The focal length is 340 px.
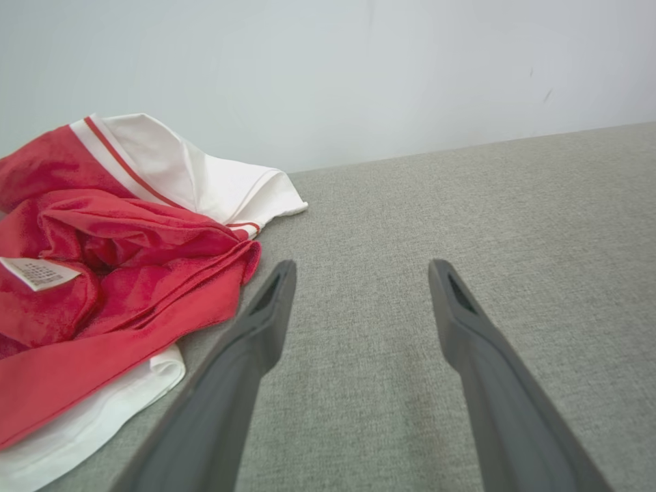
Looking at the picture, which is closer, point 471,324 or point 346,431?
point 471,324

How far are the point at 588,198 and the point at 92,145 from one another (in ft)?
1.036

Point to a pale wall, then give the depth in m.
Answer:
(400, 69), 0.434 m

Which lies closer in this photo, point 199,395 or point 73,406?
point 199,395

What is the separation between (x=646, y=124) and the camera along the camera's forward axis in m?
0.316

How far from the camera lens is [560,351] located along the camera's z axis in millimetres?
134

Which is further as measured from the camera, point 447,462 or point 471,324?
point 447,462

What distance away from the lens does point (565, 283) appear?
6.24 inches

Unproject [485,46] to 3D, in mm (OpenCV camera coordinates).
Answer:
(208, -266, 417)

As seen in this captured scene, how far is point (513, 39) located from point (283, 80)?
31.1 centimetres

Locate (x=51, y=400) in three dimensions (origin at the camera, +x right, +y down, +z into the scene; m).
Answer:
(-0.120, 0.067, 0.150)

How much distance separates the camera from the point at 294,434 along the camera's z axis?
5.28 inches

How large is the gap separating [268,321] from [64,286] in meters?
0.159

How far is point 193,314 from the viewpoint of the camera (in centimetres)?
17.2

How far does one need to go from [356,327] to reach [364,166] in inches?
8.31

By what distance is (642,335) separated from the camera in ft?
0.428

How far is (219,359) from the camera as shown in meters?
0.073

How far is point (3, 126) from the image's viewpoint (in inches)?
18.45
